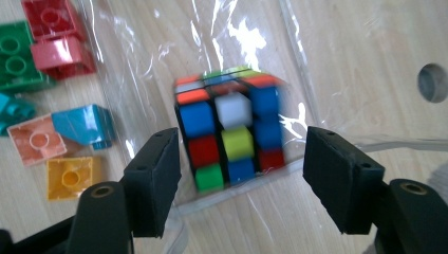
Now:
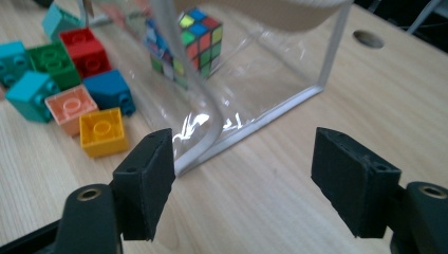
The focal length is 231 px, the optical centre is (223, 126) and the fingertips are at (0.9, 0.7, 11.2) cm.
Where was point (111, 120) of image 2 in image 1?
[81, 169]
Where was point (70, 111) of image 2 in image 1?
[36, 148]
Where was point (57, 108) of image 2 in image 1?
[21, 141]
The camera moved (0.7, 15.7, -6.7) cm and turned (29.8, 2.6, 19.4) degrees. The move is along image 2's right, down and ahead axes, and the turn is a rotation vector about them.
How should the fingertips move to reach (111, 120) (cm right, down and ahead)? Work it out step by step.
Same point in image 1: (81, 169)
Lens distortion: small
Without the rotation = (81, 169) rotated by (-29.8, -2.6, -19.4) degrees = (66, 401)
Shift in y = 401 - 120 = 281 px
Pixels from centre = 401 - 126 = 275 px
Depth = (focal length * move down - pixels from centre * move ahead) / shift = (231 * 15.7 - 275 * (-6.7)) / 281 = (3626.7 - (-1842.5)) / 281 = 5469.2 / 281 = 19.5 cm
Right of the camera = (x - centre x) * depth / focal length = (111 - 223) * 19.5 / 231 = -9.5 cm
Down from the camera = (y - centre y) * depth / focal length = (120 - 126) * 19.5 / 231 = -0.5 cm
From the fingertips = (right, down, depth) - fingertips = (-9.5, -0.5, 19.5) - (0.9, 0.7, 11.2) = (-10.4, -1.2, 8.3) cm
Between the fingers? no
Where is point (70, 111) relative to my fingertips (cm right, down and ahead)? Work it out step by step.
Same point in image 1: (36, 148)
Lens distortion: small
Without the rotation = (36, 148) rotated by (-29.8, -2.6, -19.4) degrees = (1, 389)
Shift in y = 389 - 111 = 278 px
Pixels from centre = 389 - 126 = 263 px
Depth = (focal length * move down - pixels from centre * move ahead) / shift = (231 * 15.7 - 263 * (-6.7)) / 278 = (3626.7 - (-1762.1)) / 278 = 5388.8 / 278 = 19.4 cm
Right of the camera ≈ -13.0 cm
Down from the camera ≈ -1.3 cm
From the fingertips = (right, down, depth) - fingertips = (-13.0, -1.3, 19.4) - (0.9, 0.7, 11.2) = (-13.9, -2.0, 8.2) cm
Between the fingers? no
